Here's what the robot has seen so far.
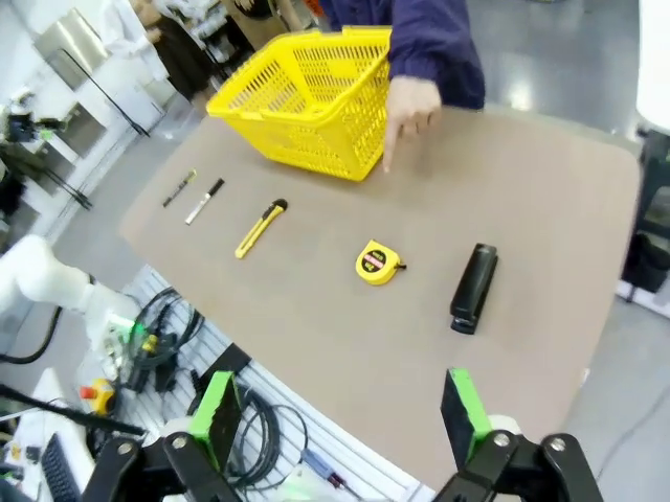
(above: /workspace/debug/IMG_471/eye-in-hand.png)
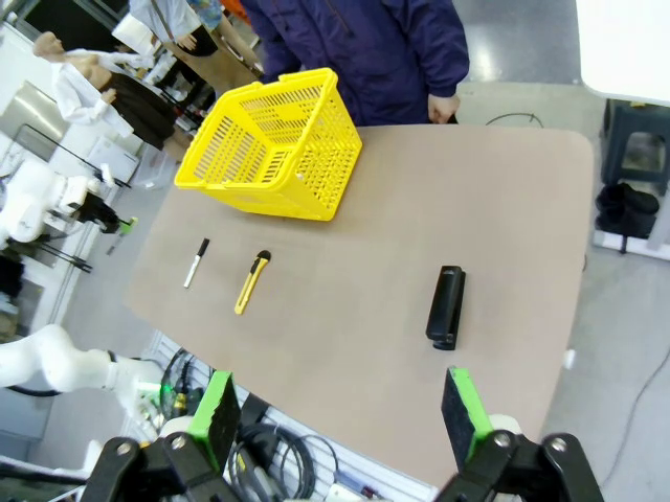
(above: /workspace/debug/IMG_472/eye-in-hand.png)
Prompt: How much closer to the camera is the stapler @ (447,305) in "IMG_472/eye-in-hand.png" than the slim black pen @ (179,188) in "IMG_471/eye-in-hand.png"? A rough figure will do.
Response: 0.46 m

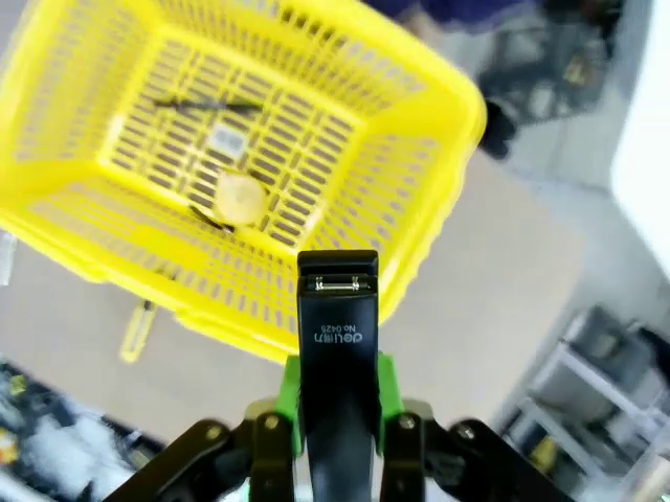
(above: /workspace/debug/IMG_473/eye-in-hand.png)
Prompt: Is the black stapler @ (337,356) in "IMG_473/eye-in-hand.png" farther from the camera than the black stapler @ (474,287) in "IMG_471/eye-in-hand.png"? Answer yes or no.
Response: no

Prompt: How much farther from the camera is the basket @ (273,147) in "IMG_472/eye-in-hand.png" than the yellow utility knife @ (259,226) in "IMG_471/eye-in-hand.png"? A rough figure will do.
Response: 0.19 m

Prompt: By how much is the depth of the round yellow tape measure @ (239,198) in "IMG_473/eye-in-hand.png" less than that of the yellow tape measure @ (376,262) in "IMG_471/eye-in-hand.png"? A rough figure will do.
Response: 0.15 m

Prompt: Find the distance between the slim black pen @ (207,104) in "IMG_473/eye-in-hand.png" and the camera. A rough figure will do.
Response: ~0.38 m

